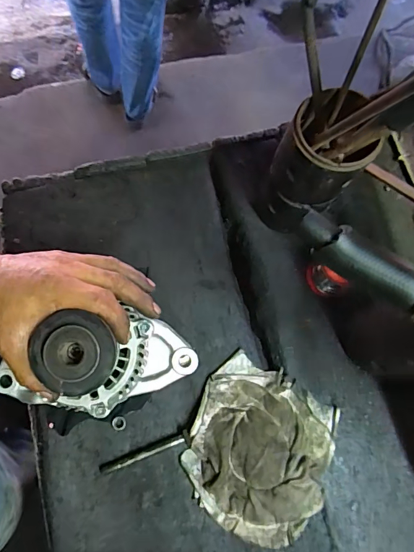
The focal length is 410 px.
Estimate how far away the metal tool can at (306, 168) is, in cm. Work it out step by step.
Edge pixels: (367, 101), (256, 211)
True size ≈ 16.9 cm
Size in pixels = √((367 - 256)² + (211 - 101)²) = 156 px
Depth = focal length · true size / size in pixels = 410 · 16.9 / 156 = 44.4 cm
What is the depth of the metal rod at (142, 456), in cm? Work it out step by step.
Edge pixels: (99, 471), (184, 436)
True size ≈ 10.2 cm
Size in pixels = √((184 - 99)² + (471 - 436)²) = 92 px
Depth = focal length · true size / size in pixels = 410 · 10.2 / 92 = 45.5 cm
